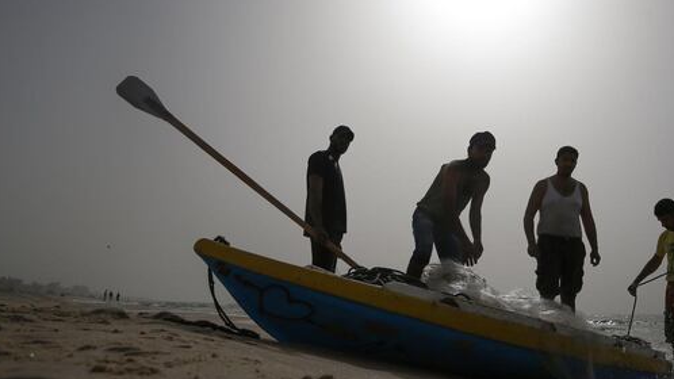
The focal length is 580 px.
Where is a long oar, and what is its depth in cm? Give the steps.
Pixel: (161, 111)
Endpoints: (123, 81), (362, 265)
Size in pixels = sqrt((362 - 123)^2 + (265 - 81)^2) = 302 px
Actual size: about 229.8 cm
Depth = focal length * actual size / size in pixels = 580 * 229.8 / 302 = 441.3 cm
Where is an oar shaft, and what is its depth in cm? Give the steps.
Pixel: (255, 186)
Endpoints: (165, 111), (357, 267)
Size in pixels = sqrt((357 - 165)^2 + (267 - 111)^2) = 247 px
Actual size: about 185.3 cm
Depth = focal length * actual size / size in pixels = 580 * 185.3 / 247 = 435.1 cm
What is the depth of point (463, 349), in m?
3.27
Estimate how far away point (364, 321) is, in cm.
319.2
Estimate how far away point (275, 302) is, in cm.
326.6
